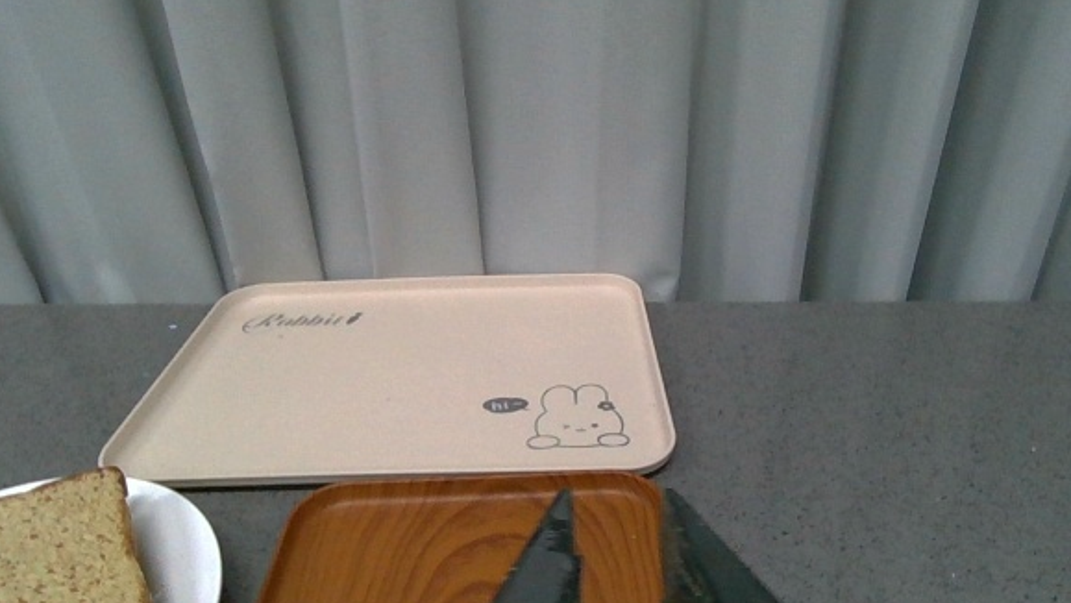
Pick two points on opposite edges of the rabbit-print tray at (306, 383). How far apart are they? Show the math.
Actual size ≈ 37.8 cm
Edge pixels: (149, 389), (660, 369)
Size in pixels = √((660 − 149)² + (389 − 369)²) = 511 px
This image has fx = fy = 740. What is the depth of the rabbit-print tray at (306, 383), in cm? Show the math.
Depth = focal length × actual size / size in pixels = 740 × 37.8 / 511 = 54.7 cm
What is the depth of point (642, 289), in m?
0.667
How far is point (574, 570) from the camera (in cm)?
8.4
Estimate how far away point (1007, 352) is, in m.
0.569
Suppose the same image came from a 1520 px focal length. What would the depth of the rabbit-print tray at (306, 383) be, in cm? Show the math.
Depth = focal length × actual size / size in pixels = 1520 × 37.8 / 511 = 112.4 cm
